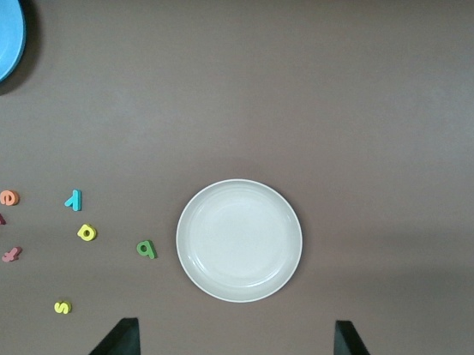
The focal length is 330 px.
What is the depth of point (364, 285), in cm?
54.5
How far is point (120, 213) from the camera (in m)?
0.549
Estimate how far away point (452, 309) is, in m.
0.543
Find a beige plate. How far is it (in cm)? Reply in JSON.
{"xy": [240, 241], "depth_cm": 54.1}
